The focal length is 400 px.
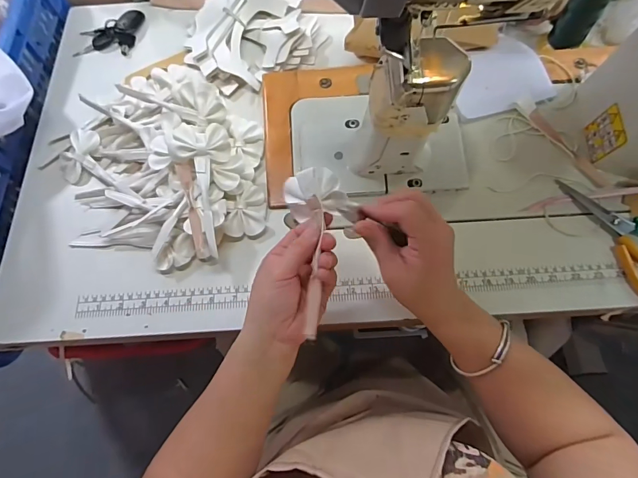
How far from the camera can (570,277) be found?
44.5 centimetres

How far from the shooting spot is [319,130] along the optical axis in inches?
19.79

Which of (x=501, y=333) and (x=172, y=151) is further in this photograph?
(x=172, y=151)

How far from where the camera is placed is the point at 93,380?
3.554 ft

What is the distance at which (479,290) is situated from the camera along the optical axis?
0.44 m

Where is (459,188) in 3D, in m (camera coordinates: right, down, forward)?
(0.172, -0.061, 0.483)

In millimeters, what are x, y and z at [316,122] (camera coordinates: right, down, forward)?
(-3, -149, 505)

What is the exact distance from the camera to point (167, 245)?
1.497 ft

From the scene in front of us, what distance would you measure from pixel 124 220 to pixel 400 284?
34.0 centimetres

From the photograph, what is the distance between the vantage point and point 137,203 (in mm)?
464

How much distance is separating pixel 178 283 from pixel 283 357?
0.17 metres

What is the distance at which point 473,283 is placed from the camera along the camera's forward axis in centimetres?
44.6

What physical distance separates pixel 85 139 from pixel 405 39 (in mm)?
418

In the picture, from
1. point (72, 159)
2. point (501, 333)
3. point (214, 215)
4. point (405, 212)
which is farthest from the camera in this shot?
point (72, 159)

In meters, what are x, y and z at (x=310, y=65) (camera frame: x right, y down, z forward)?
(-0.013, -0.252, 0.574)

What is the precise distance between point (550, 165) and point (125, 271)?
0.52 m

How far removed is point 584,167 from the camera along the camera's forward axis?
484 millimetres

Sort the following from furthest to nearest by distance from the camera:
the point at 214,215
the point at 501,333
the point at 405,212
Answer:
the point at 214,215 → the point at 501,333 → the point at 405,212

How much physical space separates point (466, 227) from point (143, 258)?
38.1cm

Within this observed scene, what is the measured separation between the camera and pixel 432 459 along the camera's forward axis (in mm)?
296

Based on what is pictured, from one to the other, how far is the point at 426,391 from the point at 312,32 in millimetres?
526

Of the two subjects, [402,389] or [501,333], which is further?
[402,389]

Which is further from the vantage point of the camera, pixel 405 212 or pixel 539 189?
pixel 539 189
